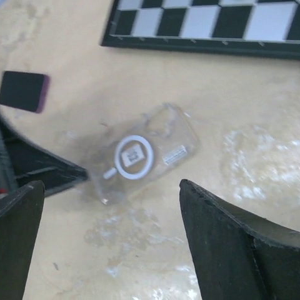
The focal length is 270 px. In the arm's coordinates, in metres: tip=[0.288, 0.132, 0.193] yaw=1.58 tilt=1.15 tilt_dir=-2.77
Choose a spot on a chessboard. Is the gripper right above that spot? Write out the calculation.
Chessboard: at (242, 25)
Spot straight below the gripper: (216, 206)
Gap right in the image ≈ 0.051 m
Gap up in the image ≈ 0.179 m
Image right, in the arm's axes = (cos(yaw), sin(yaw)) = (cos(1.58), sin(1.58)) = (-0.009, 1.000)
Image up, in the arm's axes = (-sin(yaw), cos(yaw)) = (-1.000, -0.009)
Move = gap right × image right + gap up × image up = 0.051 × (-0.009, 1.000) + 0.179 × (-1.000, -0.009) = (-0.179, 0.049) m
Target = tip + move = (0.288, 0.132) + (-0.179, 0.049) = (0.109, 0.181) m
Length of the move = √((-0.179)² + 0.049²) = 0.186 m
Lined up (within 0.02 m)? 0.186 ≥ 0.02, so no
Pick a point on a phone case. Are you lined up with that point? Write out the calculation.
Phone case: at (142, 153)
Spot straight below the gripper: (216, 206)
Gap right in the image ≈ -0.086 m
Gap up in the image ≈ 0.068 m
Image right, in the arm's axes = (cos(yaw), sin(yaw)) = (cos(1.58), sin(1.58)) = (-0.009, 1.000)
Image up, in the arm's axes = (-sin(yaw), cos(yaw)) = (-1.000, -0.009)
Move = gap right × image right + gap up × image up = -0.086 × (-0.009, 1.000) + 0.068 × (-1.000, -0.009) = (-0.067, -0.087) m
Target = tip + move = (0.288, 0.132) + (-0.067, -0.087) = (0.221, 0.045) m
Length of the move = √((-0.067)² + (-0.087)²) = 0.110 m
Lined up (within 0.02 m)? 0.110 ≥ 0.02, so no
